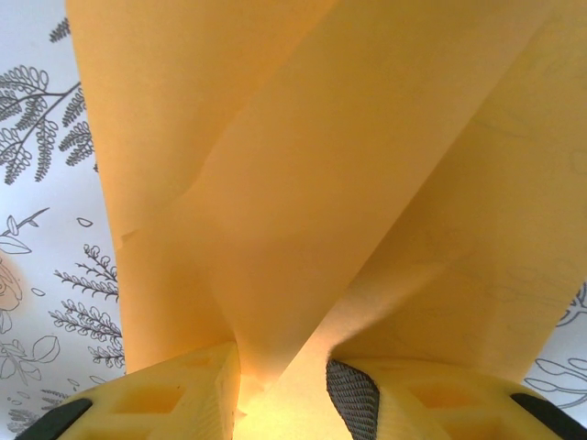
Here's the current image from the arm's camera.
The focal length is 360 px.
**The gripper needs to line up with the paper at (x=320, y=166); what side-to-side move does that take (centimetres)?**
0.3 cm to the right.

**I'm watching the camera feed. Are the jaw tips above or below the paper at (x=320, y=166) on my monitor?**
Below.

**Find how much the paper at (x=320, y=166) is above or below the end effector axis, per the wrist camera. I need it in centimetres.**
5.3 cm up.

